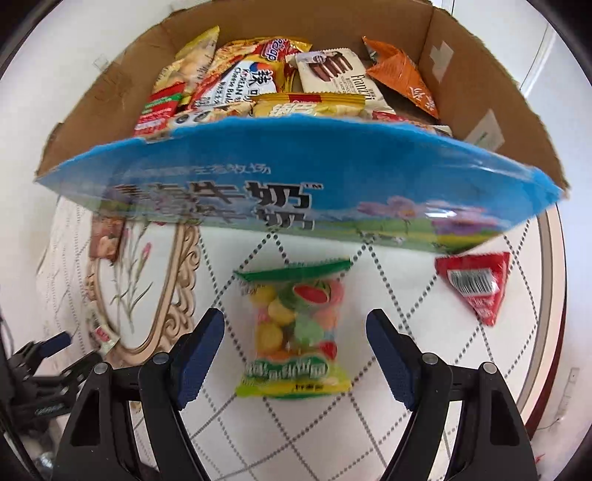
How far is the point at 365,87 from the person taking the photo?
0.461 ft

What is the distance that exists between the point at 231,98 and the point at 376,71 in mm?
126

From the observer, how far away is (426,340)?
11.0cm

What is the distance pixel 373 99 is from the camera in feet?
0.450

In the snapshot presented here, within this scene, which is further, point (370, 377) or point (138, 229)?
point (138, 229)

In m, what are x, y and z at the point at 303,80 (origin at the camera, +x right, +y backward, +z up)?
(0.010, -0.151, 0.141)

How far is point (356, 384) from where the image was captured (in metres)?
0.120

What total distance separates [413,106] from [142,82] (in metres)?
0.309

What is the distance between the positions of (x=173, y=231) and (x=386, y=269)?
175 millimetres

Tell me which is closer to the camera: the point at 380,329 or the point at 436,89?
the point at 380,329

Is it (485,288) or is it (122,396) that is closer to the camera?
(122,396)

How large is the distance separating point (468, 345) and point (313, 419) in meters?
0.112

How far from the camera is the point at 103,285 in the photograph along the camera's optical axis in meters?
0.199

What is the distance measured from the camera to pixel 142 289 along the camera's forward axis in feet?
0.605

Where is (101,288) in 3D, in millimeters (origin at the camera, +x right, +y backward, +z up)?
(-228, -199, -46)

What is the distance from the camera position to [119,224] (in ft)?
0.654

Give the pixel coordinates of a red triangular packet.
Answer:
(477, 285)

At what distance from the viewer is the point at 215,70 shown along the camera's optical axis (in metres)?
0.160
